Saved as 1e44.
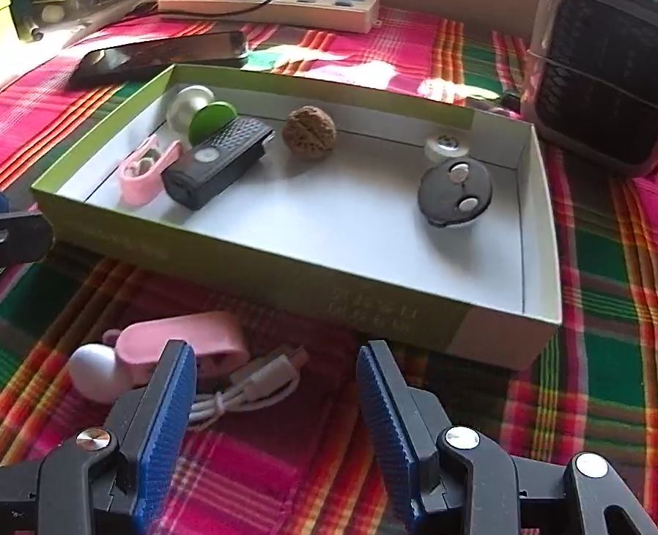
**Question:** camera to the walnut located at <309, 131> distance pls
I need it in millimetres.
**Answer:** From the look of it, the walnut located at <309, 131> is 244mm from the camera.

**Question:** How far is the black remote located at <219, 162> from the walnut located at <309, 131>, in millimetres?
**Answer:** In the real scene, the black remote located at <219, 162> and the walnut located at <309, 131> are separated by 55mm, point to point.

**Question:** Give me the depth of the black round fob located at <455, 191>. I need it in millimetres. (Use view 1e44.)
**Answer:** Relative to the camera, the black round fob located at <455, 191> sits at a depth of 225mm.

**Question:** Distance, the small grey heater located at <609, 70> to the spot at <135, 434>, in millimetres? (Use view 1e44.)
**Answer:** The Euclidean distance from the small grey heater located at <609, 70> to the spot at <135, 434> measures 315mm.

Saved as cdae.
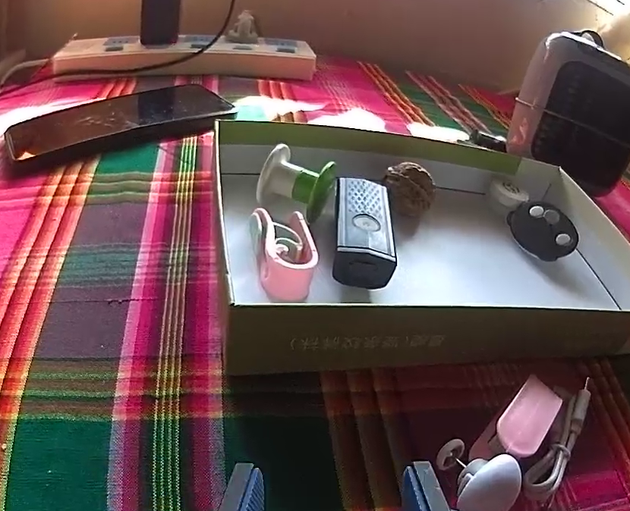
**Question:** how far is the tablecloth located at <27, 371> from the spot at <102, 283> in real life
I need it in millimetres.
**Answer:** A string stretched from the spot at <102, 283> to the tablecloth located at <27, 371> would measure 53mm.

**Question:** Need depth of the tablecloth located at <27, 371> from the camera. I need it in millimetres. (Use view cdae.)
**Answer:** Along the camera's viewing axis, the tablecloth located at <27, 371> is 150mm out.

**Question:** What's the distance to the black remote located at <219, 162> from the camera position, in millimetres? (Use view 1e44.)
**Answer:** Seen from the camera, the black remote located at <219, 162> lies at a depth of 222mm.

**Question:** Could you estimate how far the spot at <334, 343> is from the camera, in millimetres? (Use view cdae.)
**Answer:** Measured from the camera, the spot at <334, 343> is 161mm away.

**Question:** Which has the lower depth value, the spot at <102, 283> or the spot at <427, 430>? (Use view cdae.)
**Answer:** Of the spot at <427, 430> and the spot at <102, 283>, the one nearer the lens is the spot at <427, 430>.

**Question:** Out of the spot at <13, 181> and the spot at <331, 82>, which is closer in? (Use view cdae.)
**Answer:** Between the spot at <13, 181> and the spot at <331, 82>, the one that comes first in depth is the spot at <13, 181>.

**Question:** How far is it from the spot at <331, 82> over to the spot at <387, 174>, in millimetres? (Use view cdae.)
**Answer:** Straight-line distance, the spot at <331, 82> to the spot at <387, 174>: 246mm.

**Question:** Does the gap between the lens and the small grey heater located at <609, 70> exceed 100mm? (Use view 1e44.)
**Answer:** Yes.

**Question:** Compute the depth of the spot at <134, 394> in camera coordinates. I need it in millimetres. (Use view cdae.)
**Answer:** Along the camera's viewing axis, the spot at <134, 394> is 152mm out.

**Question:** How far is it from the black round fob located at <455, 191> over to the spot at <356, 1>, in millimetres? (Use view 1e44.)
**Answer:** A string stretched from the black round fob located at <455, 191> to the spot at <356, 1> would measure 319mm.

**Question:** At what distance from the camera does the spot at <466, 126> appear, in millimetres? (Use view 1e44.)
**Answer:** Measured from the camera, the spot at <466, 126> is 254mm away.

